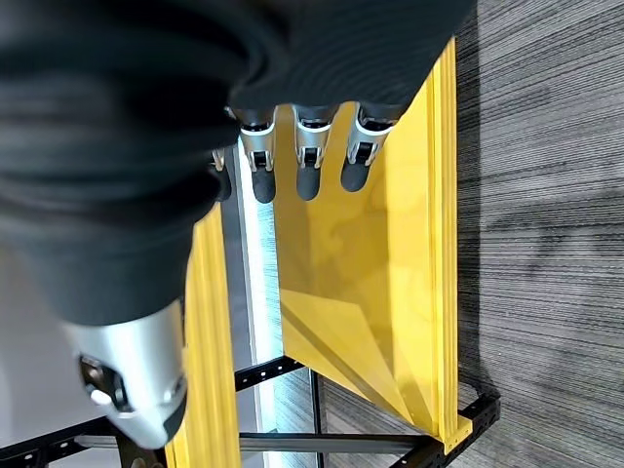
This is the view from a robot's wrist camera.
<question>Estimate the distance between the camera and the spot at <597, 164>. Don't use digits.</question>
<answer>Thirty-seven centimetres</answer>
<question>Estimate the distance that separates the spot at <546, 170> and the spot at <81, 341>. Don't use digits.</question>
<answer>Fifty-two centimetres</answer>
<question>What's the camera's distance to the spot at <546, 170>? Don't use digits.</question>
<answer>Forty-one centimetres</answer>
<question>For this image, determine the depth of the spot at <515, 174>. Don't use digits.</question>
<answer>Forty-three centimetres</answer>
